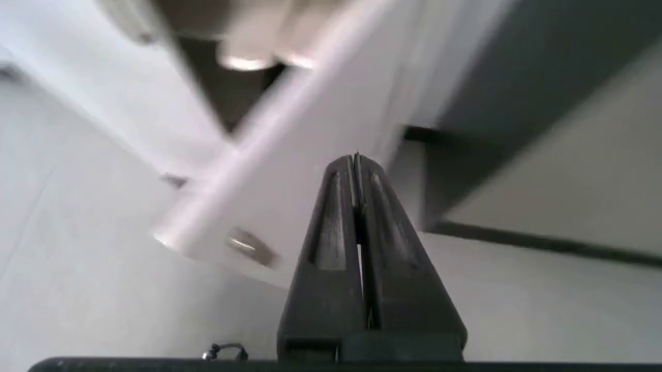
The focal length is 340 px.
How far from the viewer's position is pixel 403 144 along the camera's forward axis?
1.045 m

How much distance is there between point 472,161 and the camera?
2.221ft

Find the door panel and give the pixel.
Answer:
(300, 145)

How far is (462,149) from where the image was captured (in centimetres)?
73.5

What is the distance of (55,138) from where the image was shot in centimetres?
98.6

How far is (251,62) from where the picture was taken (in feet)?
1.383

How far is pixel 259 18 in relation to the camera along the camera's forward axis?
0.438m

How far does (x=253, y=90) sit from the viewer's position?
668 millimetres
